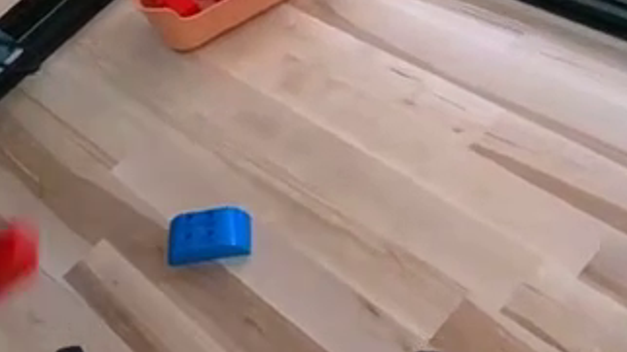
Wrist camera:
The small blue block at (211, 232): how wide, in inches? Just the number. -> 1.4
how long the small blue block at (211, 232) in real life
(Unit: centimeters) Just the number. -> 6.0
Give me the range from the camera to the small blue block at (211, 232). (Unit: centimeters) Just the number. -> 45.2
